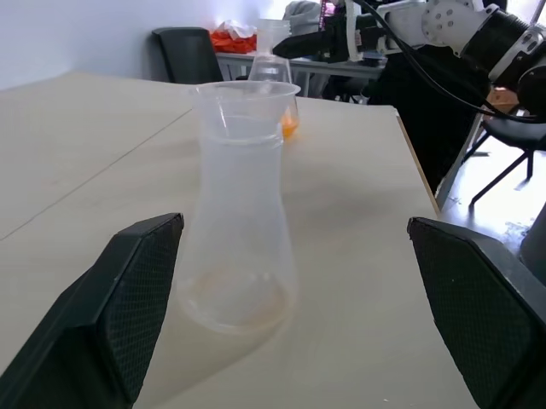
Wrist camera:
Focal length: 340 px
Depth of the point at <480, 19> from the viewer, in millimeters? 328
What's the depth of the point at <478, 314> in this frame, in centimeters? 6.8
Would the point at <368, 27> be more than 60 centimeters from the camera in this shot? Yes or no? No
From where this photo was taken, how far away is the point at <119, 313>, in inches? 2.4
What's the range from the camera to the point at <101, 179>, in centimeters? 38.2
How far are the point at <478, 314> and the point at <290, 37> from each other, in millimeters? 386
